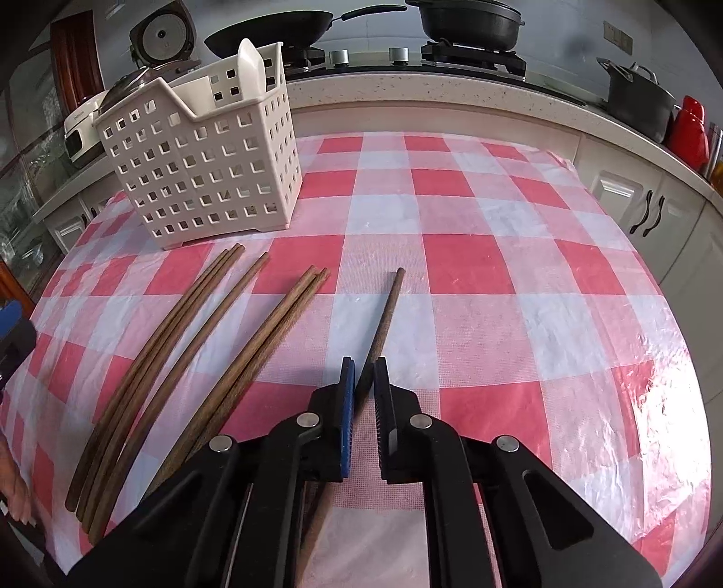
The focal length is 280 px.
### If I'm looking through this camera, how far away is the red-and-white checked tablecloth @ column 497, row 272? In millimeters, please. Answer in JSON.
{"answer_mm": 171}

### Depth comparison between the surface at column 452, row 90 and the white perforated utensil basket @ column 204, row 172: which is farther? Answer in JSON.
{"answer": "surface at column 452, row 90"}

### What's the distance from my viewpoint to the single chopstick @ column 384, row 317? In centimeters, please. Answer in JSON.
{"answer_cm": 15.2}

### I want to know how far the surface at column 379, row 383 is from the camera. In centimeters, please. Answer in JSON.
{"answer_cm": 10.4}

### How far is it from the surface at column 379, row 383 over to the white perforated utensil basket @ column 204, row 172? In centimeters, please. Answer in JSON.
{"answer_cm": 18.5}

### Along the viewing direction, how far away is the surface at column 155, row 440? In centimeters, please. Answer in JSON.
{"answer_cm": 11.0}

